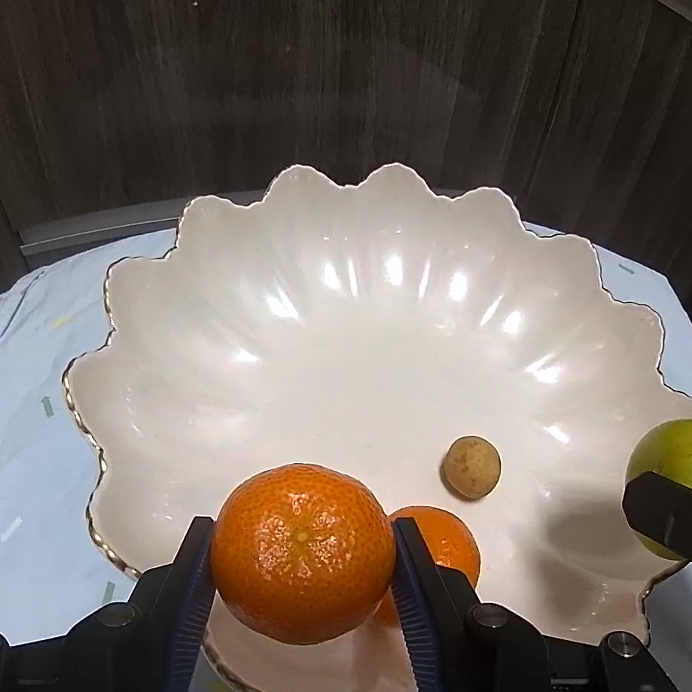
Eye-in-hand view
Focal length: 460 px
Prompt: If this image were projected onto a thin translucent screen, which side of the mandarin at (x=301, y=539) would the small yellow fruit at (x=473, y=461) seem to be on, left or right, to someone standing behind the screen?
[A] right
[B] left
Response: [B]

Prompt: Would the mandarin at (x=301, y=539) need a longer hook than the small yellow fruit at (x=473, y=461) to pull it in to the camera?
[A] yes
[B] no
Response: [B]

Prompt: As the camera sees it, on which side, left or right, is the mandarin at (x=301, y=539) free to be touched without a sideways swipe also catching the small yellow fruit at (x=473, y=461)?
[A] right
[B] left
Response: [B]

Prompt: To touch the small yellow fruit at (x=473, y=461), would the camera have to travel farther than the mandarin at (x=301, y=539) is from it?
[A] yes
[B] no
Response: [A]

